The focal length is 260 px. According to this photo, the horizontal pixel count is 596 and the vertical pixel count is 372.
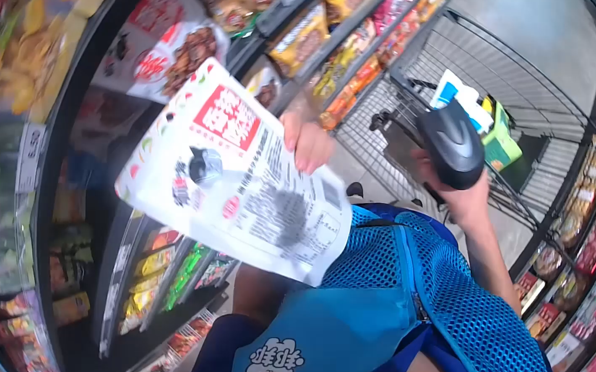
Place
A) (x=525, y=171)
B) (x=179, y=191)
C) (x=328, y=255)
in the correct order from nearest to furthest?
(x=179, y=191) → (x=328, y=255) → (x=525, y=171)

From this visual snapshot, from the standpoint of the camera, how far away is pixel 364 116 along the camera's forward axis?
4.399ft

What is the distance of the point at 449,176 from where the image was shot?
25.0 cm

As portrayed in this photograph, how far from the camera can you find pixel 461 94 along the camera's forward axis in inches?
30.76

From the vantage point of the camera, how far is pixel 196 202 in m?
0.211

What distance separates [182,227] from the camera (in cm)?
20.5

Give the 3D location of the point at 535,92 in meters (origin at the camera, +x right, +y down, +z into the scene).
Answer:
(0.804, -0.320, 0.551)

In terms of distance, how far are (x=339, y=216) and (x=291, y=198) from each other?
7.2cm

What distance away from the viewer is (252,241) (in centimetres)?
24.6

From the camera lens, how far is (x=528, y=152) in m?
0.651

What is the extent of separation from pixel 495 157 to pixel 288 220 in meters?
0.844

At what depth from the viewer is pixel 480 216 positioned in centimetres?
25.9

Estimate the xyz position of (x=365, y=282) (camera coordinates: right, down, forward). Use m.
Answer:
(0.074, 0.112, 0.273)

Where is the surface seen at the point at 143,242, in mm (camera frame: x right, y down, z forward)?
(-371, 134, 519)

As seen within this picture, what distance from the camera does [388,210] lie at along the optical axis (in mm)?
457

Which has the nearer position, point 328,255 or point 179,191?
point 179,191

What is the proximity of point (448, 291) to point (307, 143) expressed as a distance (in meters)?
0.241

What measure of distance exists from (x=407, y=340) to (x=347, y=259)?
0.165m

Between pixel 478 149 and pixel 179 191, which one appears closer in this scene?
pixel 179 191

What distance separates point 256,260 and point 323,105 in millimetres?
765

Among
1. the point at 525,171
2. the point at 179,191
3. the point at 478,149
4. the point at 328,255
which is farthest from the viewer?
the point at 525,171

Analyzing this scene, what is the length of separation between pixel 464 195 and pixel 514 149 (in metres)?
0.712

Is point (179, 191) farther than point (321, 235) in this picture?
No
